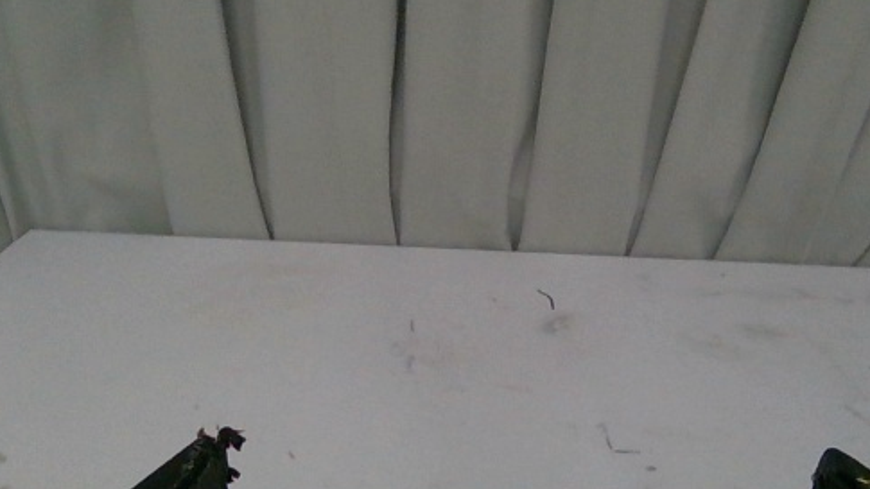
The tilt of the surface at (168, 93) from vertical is 10°.
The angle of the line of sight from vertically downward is 63°.
